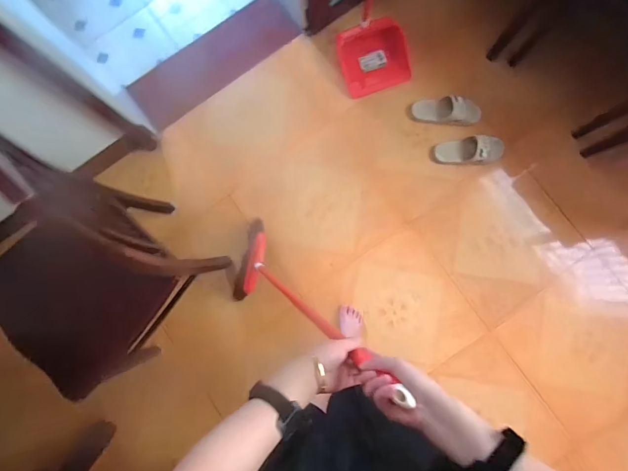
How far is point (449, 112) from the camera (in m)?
1.28
